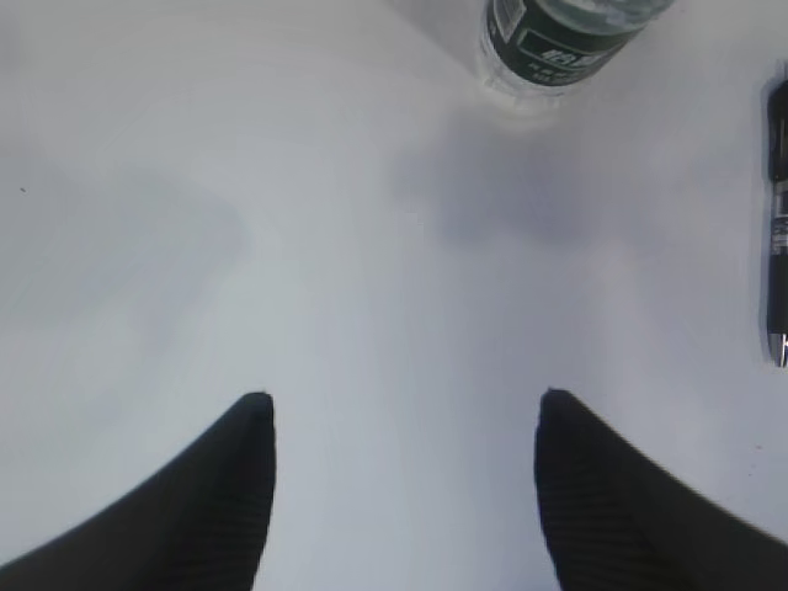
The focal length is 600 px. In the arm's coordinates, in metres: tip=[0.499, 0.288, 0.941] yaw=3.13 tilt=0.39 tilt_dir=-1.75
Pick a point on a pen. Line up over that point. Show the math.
Pen: pixel (778, 101)
Where the gripper would land: (376, 352)
Error right in the picture ≈ 0.184 m
Error up in the picture ≈ 0.117 m
Picture right, in the arm's axes = (cos(yaw), sin(yaw)) = (cos(3.13), sin(3.13)) = (-1.000, 0.012)
Picture up, in the arm's axes = (-sin(yaw), cos(yaw)) = (-0.012, -1.000)
Move = error right × picture right + error up × picture up = 0.184 × (-1.000, 0.012) + 0.117 × (-0.012, -1.000) = (-0.185, -0.115) m
Goal = tip + move = (0.499, 0.288) + (-0.185, -0.115) = (0.314, 0.173) m
Distance to move = √((-0.185)² + (-0.115)²) = 0.218 m
Lined up before moving (within 0.02 m)? 0.218 ≥ 0.02, so no
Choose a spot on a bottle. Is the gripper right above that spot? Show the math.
Bottle: pixel (543, 46)
Where the gripper would land: (376, 352)
Error right in the picture ≈ 0.057 m
Error up in the picture ≈ 0.117 m
Picture right, in the arm's axes = (cos(yaw), sin(yaw)) = (cos(3.13), sin(3.13)) = (-1.000, 0.012)
Picture up, in the arm's axes = (-sin(yaw), cos(yaw)) = (-0.012, -1.000)
Move = error right × picture right + error up × picture up = 0.057 × (-1.000, 0.012) + 0.117 × (-0.012, -1.000) = (-0.058, -0.116) m
Goal = tip + move = (0.499, 0.288) + (-0.058, -0.116) = (0.441, 0.172) m
Distance to move = √((-0.058)² + (-0.116)²) = 0.130 m
Lined up (within 0.02 m)? 0.130 ≥ 0.02, so no
